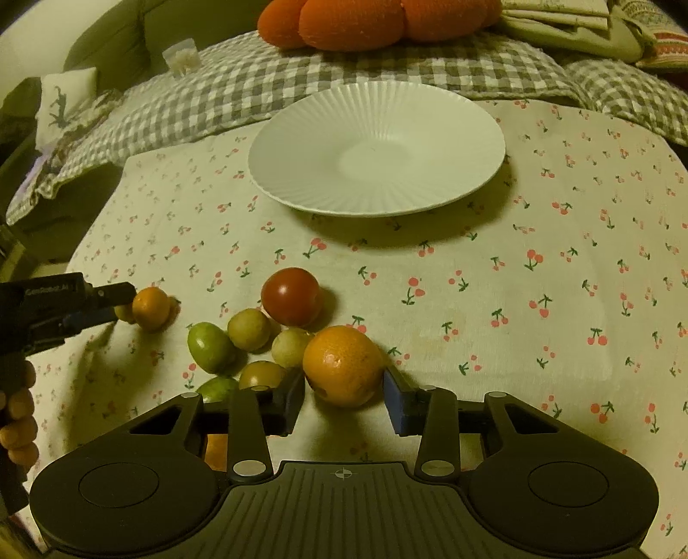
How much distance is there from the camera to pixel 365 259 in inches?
8.67

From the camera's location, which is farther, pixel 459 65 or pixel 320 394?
pixel 459 65

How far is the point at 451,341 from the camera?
6.97 inches

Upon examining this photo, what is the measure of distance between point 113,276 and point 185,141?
0.242 m

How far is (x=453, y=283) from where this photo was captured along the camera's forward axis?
196 millimetres

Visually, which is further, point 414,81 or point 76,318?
point 414,81

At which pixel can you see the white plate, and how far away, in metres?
[300,189], 0.231 metres

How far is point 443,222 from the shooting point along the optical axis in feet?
0.724

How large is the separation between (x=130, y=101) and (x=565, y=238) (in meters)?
1.041

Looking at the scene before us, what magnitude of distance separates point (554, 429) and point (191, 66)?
758mm

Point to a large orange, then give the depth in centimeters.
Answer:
[342, 366], 15.0 centimeters

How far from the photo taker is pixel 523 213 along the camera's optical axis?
0.700 feet

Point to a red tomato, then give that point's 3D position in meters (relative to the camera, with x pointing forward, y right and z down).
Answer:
(292, 301), at (0.185, -0.031, 0.002)

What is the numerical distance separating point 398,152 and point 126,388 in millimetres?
315

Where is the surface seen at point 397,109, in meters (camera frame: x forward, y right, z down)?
(0.284, 0.053, -0.190)

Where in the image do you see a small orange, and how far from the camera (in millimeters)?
(150, 308), 220 millimeters

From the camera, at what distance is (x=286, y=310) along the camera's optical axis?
187 millimetres

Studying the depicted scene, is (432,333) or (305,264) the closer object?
(432,333)

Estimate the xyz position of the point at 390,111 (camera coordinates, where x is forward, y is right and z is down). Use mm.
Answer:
(286, 45, -189)

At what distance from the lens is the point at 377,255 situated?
0.721 ft

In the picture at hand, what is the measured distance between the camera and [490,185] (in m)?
0.236
